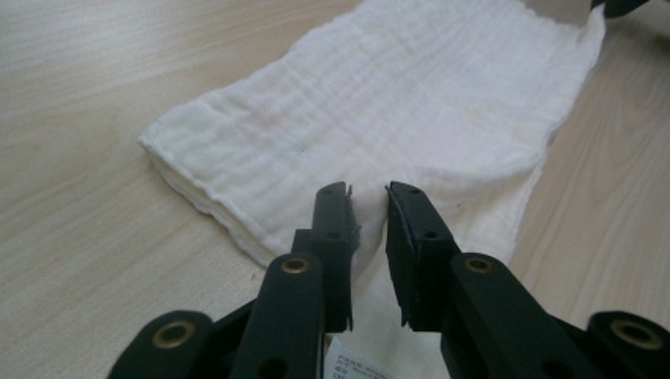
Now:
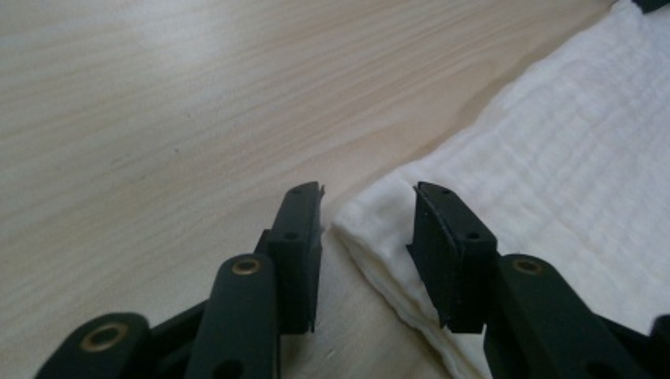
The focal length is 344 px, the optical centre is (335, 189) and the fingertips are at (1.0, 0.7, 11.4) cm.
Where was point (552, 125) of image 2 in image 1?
[335, 57]
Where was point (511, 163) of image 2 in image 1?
[297, 84]
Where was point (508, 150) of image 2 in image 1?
[294, 75]
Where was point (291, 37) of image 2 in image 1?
out of view
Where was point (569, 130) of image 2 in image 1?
[351, 60]
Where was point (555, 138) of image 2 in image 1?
[337, 66]
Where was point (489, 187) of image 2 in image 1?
[277, 101]
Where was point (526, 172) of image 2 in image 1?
[311, 91]
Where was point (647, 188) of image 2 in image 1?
[418, 104]
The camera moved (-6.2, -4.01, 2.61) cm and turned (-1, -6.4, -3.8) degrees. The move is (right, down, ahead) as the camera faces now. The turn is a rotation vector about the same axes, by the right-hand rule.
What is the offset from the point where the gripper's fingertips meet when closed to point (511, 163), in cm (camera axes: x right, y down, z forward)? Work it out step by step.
Same point in image 1: (297, 84)
Lens distortion: small
With the camera's turn undone = (297, 84) rotated by (1, 6.4, 3.8) degrees = (343, 77)
Shift in x = 343 - 511 = -168 px
Pixels from centre = 343 - 335 = 8 px
Depth = (focal length * move right - pixels from centre * move ahead) / shift = (344 * (-6.2) - 8 * 2.61) / (-168) = (-2132.8 - 20.88) / (-168) = -2153.68 / (-168) = 12.8 cm
Right of the camera = (x - centre x) * depth / focal length = (511 - 335) * 12.8 / 344 = 6.5 cm
Down from the camera = (y - centre y) * depth / focal length = (163 - 189) * 12.8 / 344 = -1.0 cm
Offset = (right, down, depth) - fingertips = (6.5, -1.0, 12.8) - (1.0, 0.7, 11.4) = (5.5, -1.7, 1.4) cm
If I closed now, would that point be between the fingertips? no
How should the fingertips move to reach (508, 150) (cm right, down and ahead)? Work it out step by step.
Same point in image 1: (294, 75)
Lens distortion: small
With the camera's turn undone = (294, 75) rotated by (1, 6.4, 3.8) degrees = (340, 68)
Shift in x = 340 - 508 = -168 px
Pixels from centre = 340 - 335 = 5 px
Depth = (focal length * move right - pixels from centre * move ahead) / shift = (344 * (-6.2) - 5 * 2.61) / (-168) = (-2132.8 - 13.05) / (-168) = -2145.85 / (-168) = 12.8 cm
Right of the camera = (x - centre x) * depth / focal length = (508 - 335) * 12.8 / 344 = 6.4 cm
Down from the camera = (y - centre y) * depth / focal length = (150 - 189) * 12.8 / 344 = -1.5 cm
Offset = (right, down, depth) - fingertips = (6.4, -1.5, 12.8) - (1.0, 0.7, 11.4) = (5.4, -2.2, 1.4) cm
If I closed now, would that point be between the fingertips? no
